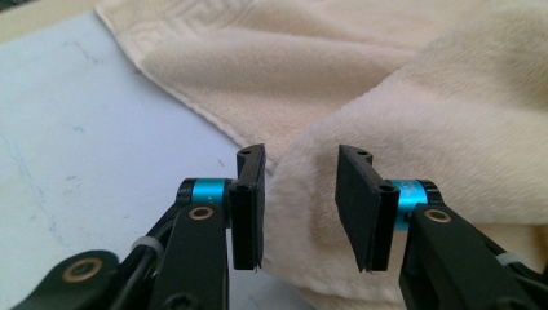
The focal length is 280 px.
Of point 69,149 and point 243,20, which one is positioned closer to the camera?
point 69,149

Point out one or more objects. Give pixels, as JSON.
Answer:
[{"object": "towel", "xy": [389, 97]}]

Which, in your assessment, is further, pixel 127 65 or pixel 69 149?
pixel 127 65

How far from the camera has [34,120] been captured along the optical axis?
0.181m

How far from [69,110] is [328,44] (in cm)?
17.8

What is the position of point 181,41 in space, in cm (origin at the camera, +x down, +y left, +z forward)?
(-8.2, 6.7, 20.3)

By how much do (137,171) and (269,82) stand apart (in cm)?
10.1

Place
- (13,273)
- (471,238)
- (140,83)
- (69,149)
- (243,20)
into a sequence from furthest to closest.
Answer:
(243,20), (140,83), (69,149), (13,273), (471,238)

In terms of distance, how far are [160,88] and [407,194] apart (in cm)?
17.8

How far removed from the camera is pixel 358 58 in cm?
18.2

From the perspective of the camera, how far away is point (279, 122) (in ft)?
0.611

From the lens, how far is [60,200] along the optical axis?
0.155 m

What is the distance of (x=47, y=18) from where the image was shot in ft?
0.768

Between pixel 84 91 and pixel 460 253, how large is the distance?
0.751 feet

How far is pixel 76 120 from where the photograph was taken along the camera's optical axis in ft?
0.598

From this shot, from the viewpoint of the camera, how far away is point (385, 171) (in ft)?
0.388

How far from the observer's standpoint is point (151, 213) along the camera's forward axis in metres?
0.153

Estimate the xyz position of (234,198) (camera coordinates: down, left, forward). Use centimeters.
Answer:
(1.1, 1.0, 7.4)
